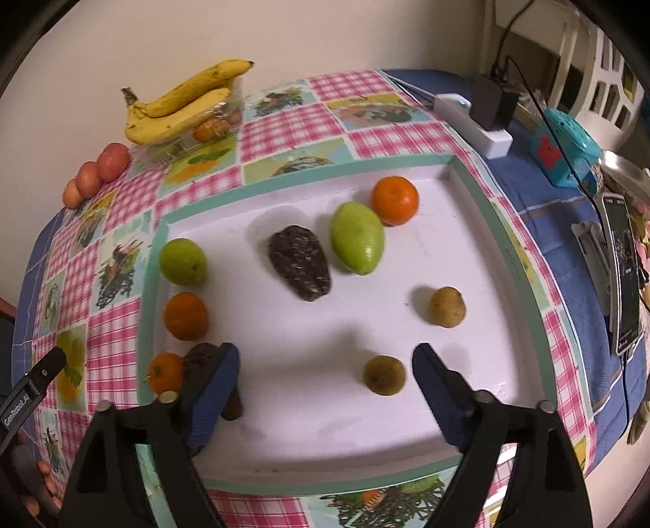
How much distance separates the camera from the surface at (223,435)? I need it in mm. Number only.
145

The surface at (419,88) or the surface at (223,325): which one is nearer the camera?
surface at (223,325)

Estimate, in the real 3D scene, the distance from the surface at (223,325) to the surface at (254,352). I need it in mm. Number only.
35

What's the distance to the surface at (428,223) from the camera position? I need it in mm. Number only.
193

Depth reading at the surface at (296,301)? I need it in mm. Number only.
180

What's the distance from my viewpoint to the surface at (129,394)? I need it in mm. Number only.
165

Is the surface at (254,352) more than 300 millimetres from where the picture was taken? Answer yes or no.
No.

